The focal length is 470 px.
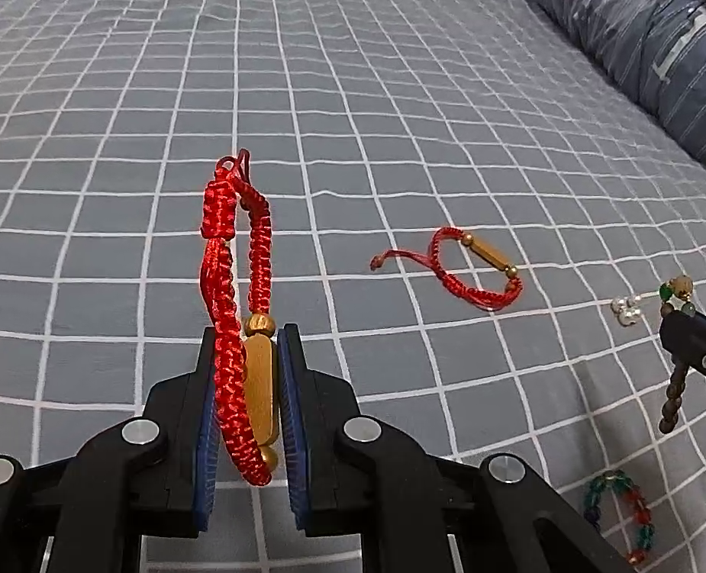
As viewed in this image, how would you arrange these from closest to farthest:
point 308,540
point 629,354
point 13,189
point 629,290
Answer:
1. point 308,540
2. point 13,189
3. point 629,354
4. point 629,290

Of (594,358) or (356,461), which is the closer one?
(356,461)

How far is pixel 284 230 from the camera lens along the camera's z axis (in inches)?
11.17

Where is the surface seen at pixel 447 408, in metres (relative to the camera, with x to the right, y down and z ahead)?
(0.051, 0.063, 0.237)

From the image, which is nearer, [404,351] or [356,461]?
[356,461]

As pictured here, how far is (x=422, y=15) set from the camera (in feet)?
2.076

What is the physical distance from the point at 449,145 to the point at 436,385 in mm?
235

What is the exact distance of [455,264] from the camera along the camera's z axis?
11.77 inches

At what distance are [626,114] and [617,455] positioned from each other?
0.549m

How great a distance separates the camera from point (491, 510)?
0.065 m

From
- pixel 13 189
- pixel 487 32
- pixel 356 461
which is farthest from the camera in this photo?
pixel 487 32

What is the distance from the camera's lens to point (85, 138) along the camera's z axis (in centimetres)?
29.9

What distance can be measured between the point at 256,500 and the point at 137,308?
0.115 m

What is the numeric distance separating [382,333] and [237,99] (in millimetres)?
252

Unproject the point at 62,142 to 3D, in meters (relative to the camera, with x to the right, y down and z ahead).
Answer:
(-0.216, -0.107, 0.291)

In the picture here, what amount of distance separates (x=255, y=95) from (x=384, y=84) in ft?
0.471

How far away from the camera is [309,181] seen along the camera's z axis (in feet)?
1.055

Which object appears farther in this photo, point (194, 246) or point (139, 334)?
point (194, 246)

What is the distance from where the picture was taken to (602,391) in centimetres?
26.7

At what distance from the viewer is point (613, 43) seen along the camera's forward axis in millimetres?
623

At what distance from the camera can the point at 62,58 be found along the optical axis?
372 mm

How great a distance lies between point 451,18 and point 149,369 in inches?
27.36

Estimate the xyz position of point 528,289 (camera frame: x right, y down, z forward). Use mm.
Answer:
(119, 4, 302)
